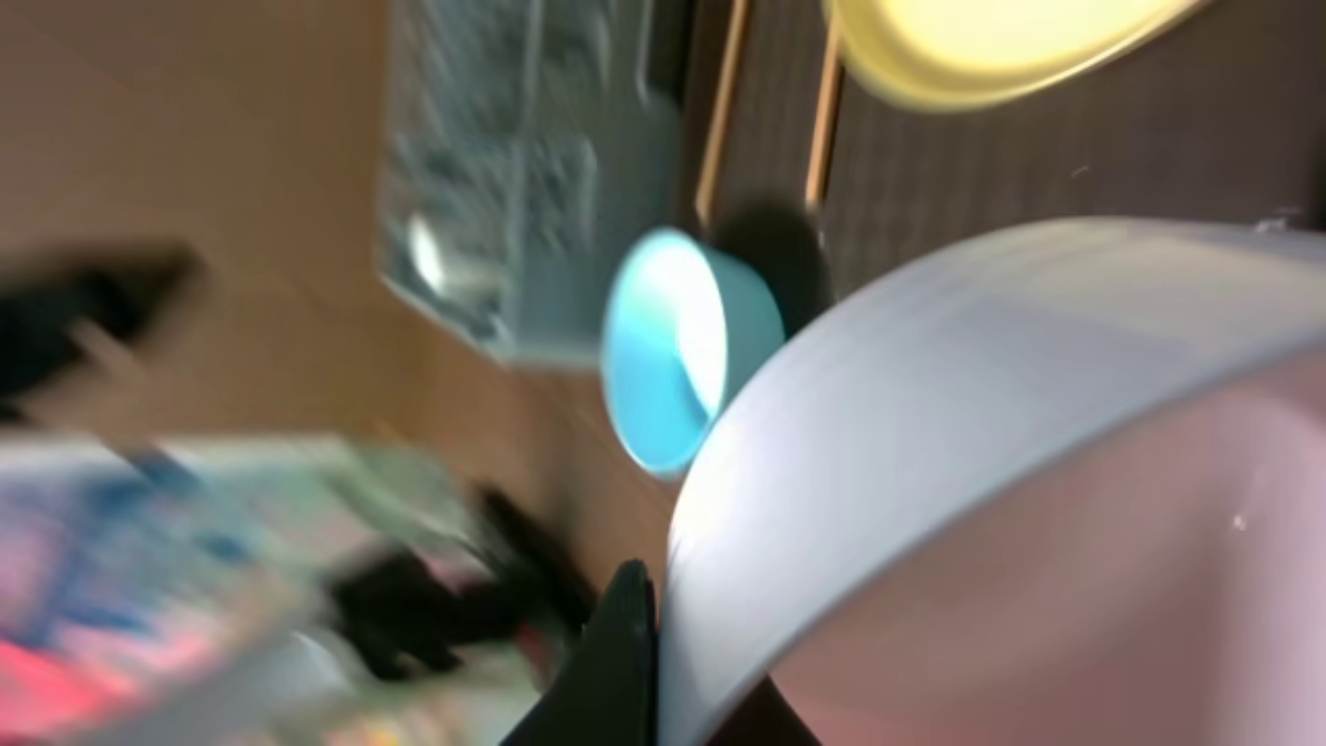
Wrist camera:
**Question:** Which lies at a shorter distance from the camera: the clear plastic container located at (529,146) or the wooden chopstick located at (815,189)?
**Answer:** wooden chopstick

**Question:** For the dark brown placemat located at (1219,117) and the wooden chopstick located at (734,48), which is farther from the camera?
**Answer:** wooden chopstick

